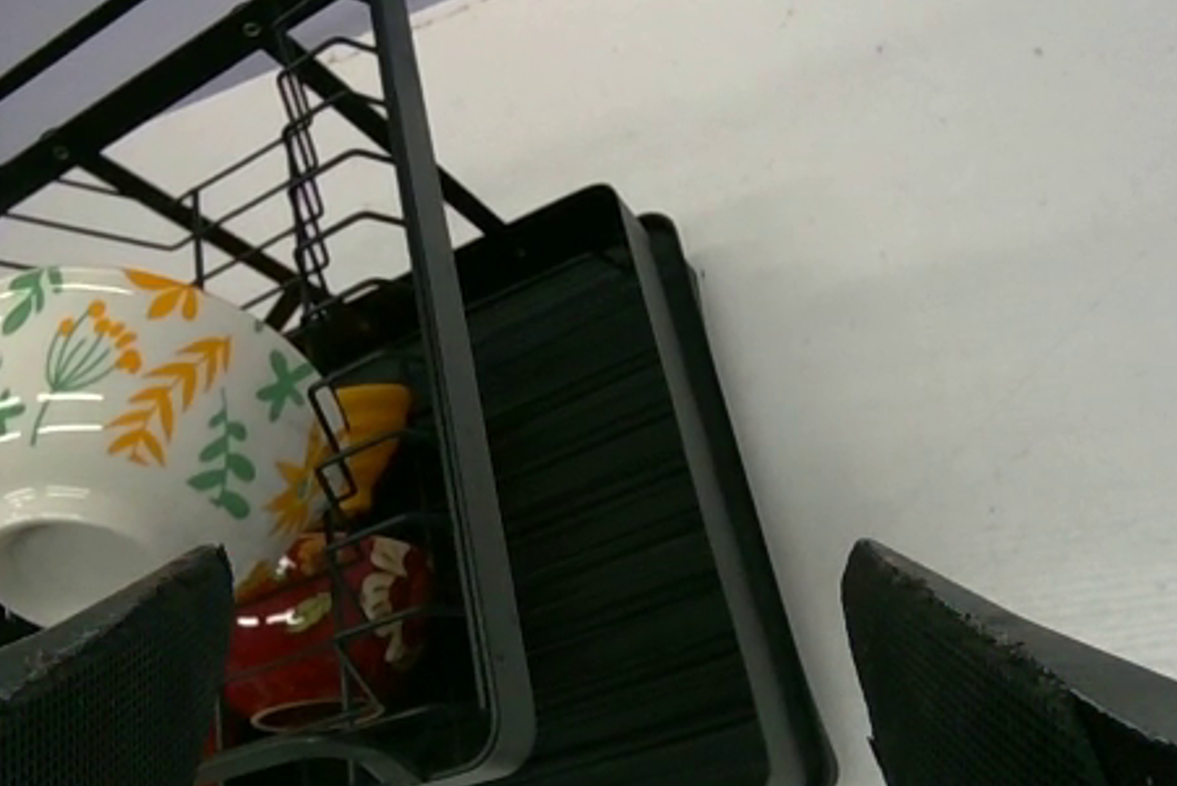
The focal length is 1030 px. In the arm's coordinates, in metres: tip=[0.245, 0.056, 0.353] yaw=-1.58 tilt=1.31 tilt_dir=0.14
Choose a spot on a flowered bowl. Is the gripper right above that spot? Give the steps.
Flowered bowl: at (113, 429)
Going straight down, the gripper lands at: (944, 744)
Offset right in the image ≈ -0.128 m
Offset up in the image ≈ 0.051 m
Image right, in the arm's axes = (cos(yaw), sin(yaw)) = (cos(-1.58), sin(-1.58)) = (-0.009, -1.000)
Image up, in the arm's axes = (-sin(yaw), cos(yaw)) = (1.000, -0.009)
Move = offset right · image right + offset up · image up = -0.128 · (-0.009, -1.000) + 0.051 · (1.000, -0.009) = (0.052, 0.128) m
New position = tip + move = (0.245, 0.056) + (0.052, 0.128) = (0.297, 0.184) m
Distance to move = √(0.052² + 0.128²) = 0.138 m
Lined up (within 0.02 m)? 0.138 ≥ 0.02, so no
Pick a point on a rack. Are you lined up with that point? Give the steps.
Rack: at (635, 562)
Going straight down, the gripper lands at: (944, 744)
Offset right in the image ≈ -0.124 m
Offset up in the image ≈ 0.087 m
Image right, in the arm's axes = (cos(yaw), sin(yaw)) = (cos(-1.58), sin(-1.58)) = (-0.009, -1.000)
Image up, in the arm's axes = (-sin(yaw), cos(yaw)) = (1.000, -0.009)
Move = offset right · image right + offset up · image up = -0.124 · (-0.009, -1.000) + 0.087 · (1.000, -0.009) = (0.088, 0.123) m
New position = tip + move = (0.245, 0.056) + (0.088, 0.123) = (0.333, 0.179) m
Distance to move = √(0.088² + 0.123²) = 0.151 m
Lined up (within 0.02 m)? 0.151 ≥ 0.02, so no
